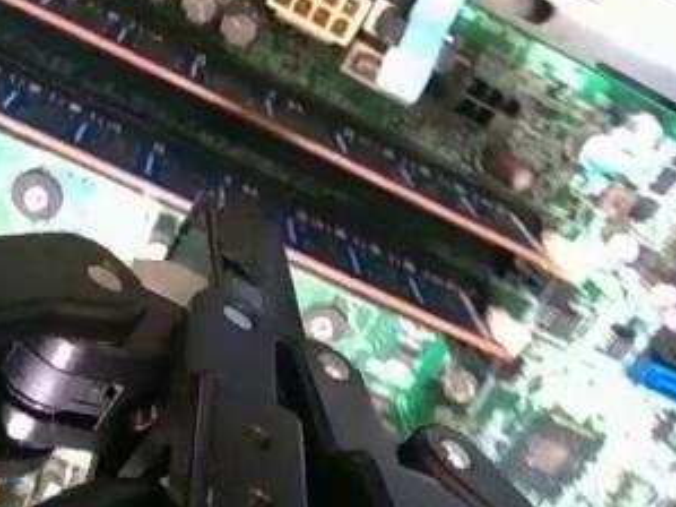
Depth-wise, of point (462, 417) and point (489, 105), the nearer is point (489, 105).
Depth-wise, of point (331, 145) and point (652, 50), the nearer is point (331, 145).
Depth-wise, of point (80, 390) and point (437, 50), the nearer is point (80, 390).
